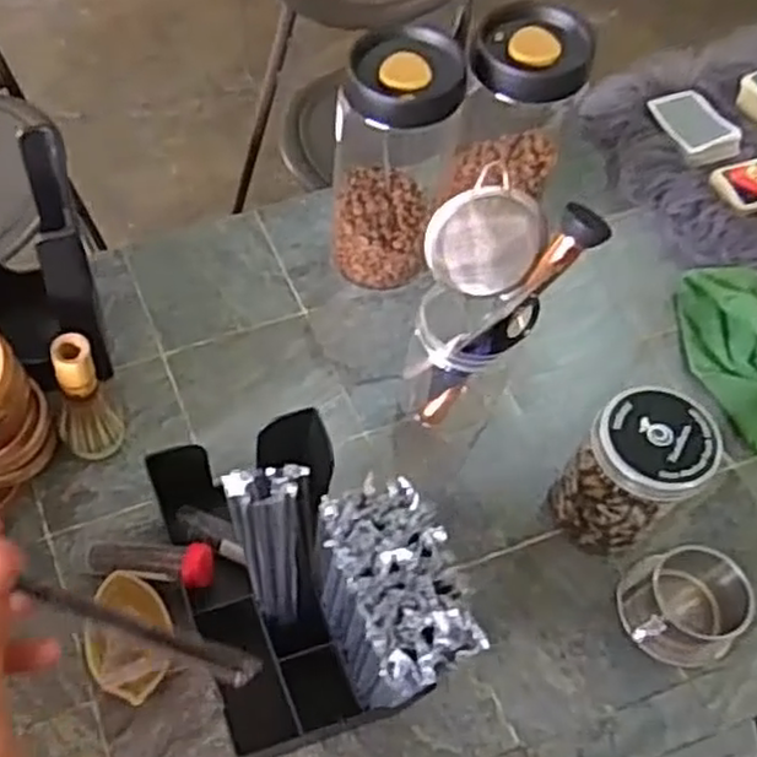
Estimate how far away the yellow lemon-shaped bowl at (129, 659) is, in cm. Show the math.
Edges: (129, 572), (129, 706)
Physical span ~ 10.5 cm
Apparent span = 706 - 572 = 134 px
Focal length ~ 830 px
Depth = focal length * physical span / apparent span = 830 * 10.5 / 134 = 65.0 cm
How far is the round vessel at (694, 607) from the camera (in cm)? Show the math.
Edges: (615, 607), (756, 607)
Physical span ~ 11.1 cm
Apparent span = 756 - 615 = 141 px
Depth = focal length * physical span / apparent span = 830 * 11.1 / 141 = 65.3 cm
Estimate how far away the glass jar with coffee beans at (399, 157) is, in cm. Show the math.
Edges: (421, 24), (354, 286)
Physical span ~ 24.9 cm
Apparent span = sqrt((421 - 354)**2 + (286 - 24)**2) = 270 px
Depth = focal length * physical span / apparent span = 830 * 24.9 / 270 = 76.5 cm
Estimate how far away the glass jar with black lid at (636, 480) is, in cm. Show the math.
Edges: (694, 400), (578, 546)
Physical span ~ 15.0 cm
Apparent span = sqrt((694 - 578)**2 + (546 - 400)**2) = 186 px
Depth = focal length * physical span / apparent span = 830 * 15.0 / 186 = 66.9 cm
